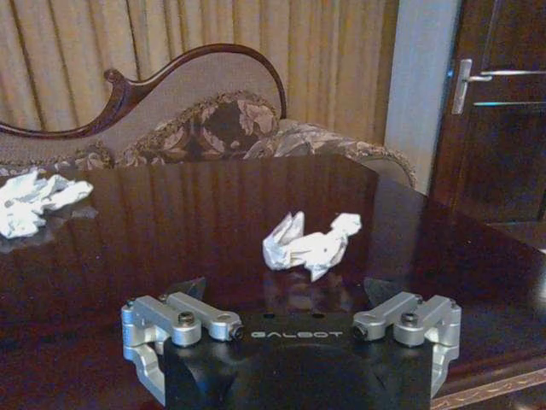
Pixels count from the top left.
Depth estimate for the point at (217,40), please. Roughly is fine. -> 202 centimeters
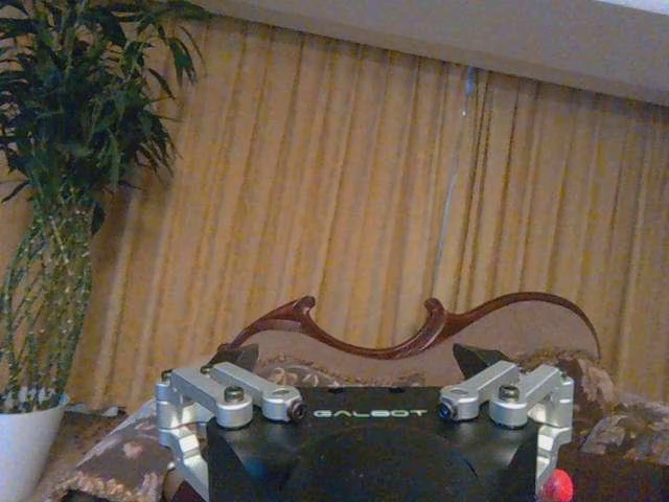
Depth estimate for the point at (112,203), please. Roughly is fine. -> 221 centimeters
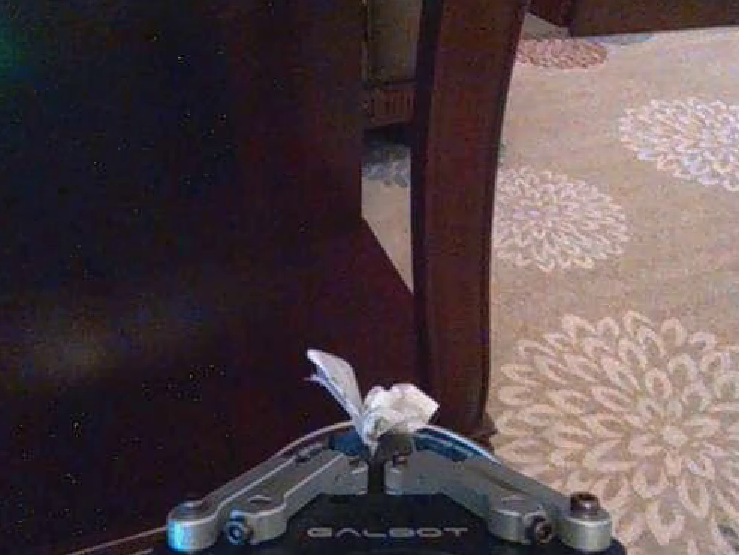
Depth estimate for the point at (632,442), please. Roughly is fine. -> 71 centimeters
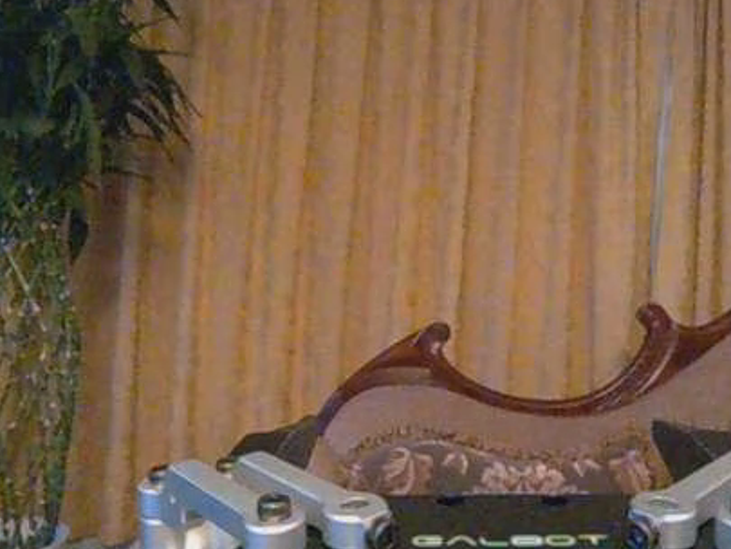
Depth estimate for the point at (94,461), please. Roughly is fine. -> 242 centimeters
